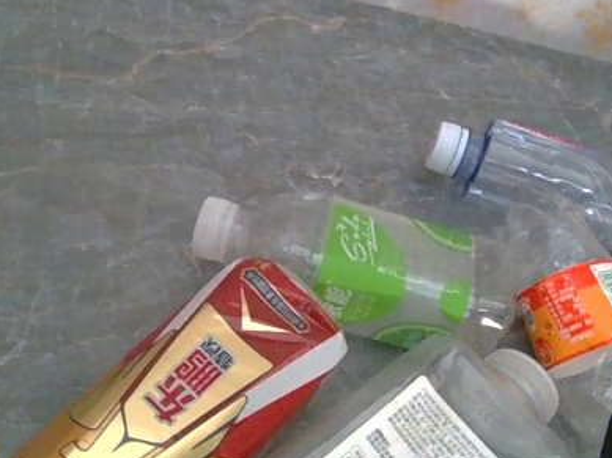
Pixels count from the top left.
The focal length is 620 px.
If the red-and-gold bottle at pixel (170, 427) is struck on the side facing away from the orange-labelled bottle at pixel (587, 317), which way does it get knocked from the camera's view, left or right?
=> right
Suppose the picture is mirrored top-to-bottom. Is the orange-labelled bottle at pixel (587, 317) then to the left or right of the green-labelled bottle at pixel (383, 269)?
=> right
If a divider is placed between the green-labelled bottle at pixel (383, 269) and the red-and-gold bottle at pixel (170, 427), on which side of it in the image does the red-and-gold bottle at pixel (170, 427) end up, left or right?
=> left
